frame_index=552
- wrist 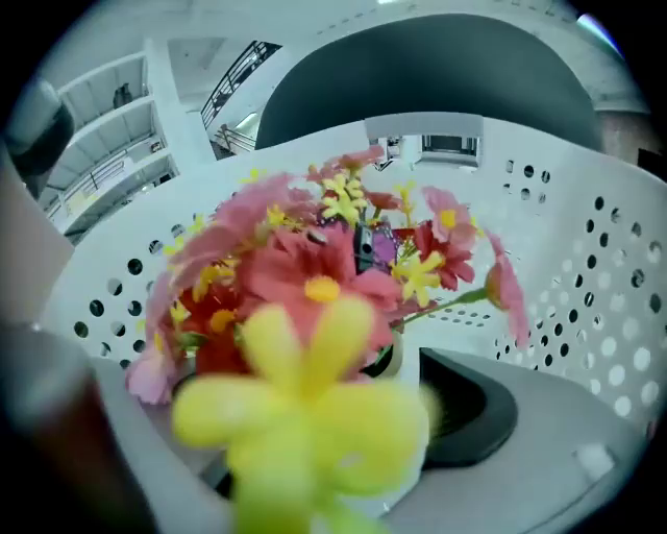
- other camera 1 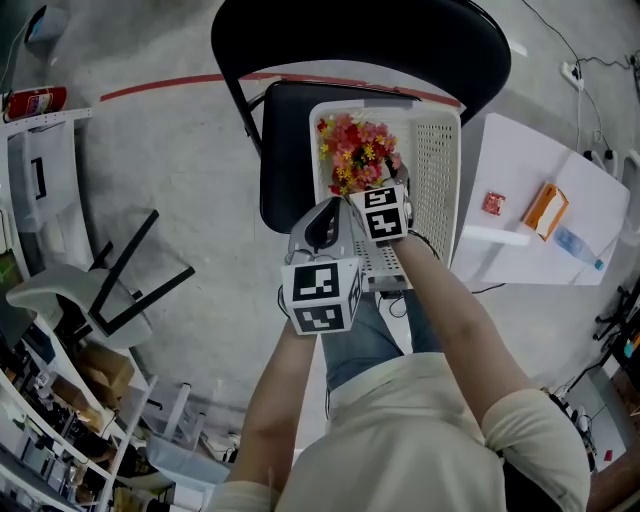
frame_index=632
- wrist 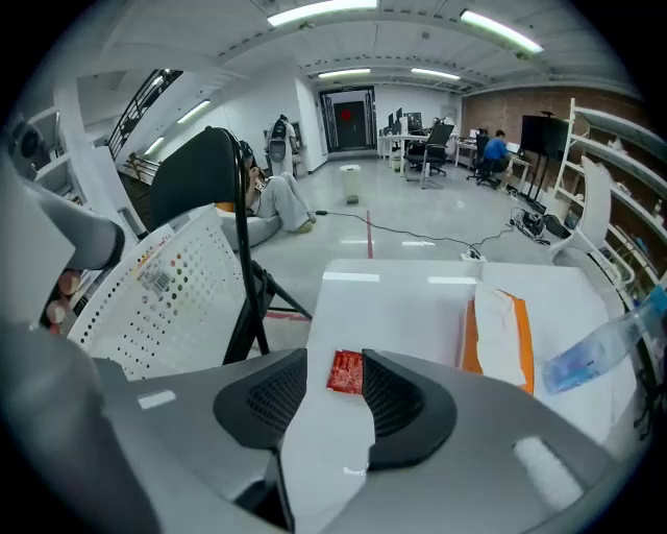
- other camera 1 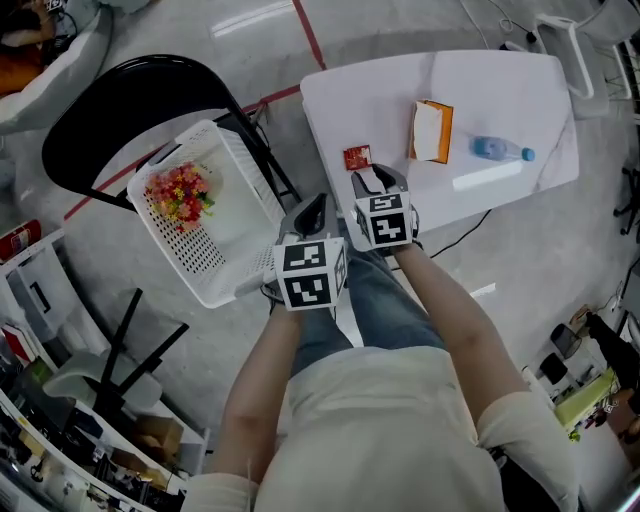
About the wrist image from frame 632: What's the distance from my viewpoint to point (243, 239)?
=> 27.1 cm.
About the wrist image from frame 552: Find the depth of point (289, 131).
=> 17.3 cm.
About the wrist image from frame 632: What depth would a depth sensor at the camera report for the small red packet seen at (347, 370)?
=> 19.5 cm.
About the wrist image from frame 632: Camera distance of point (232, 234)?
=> 110.5 cm.
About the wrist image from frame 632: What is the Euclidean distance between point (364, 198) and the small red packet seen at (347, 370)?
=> 195.5 cm.
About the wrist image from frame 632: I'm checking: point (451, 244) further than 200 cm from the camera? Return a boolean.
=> False
